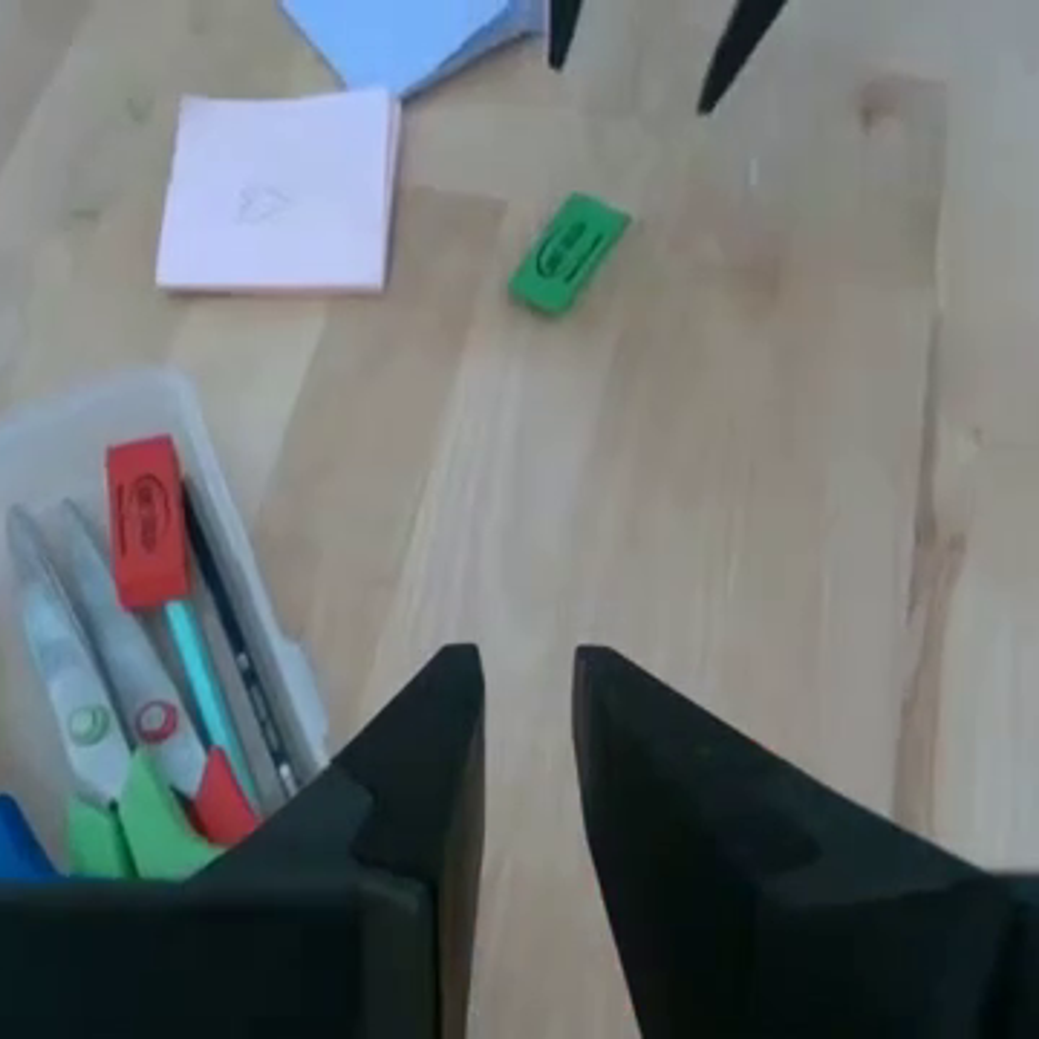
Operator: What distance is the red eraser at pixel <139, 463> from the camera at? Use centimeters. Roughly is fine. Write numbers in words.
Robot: Twenty-seven centimetres
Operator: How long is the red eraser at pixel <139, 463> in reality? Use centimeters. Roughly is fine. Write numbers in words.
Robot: Five centimetres
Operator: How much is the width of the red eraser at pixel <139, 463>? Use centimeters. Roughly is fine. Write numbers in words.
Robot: Two centimetres
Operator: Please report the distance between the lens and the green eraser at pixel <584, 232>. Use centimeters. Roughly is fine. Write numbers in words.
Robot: Thirty centimetres
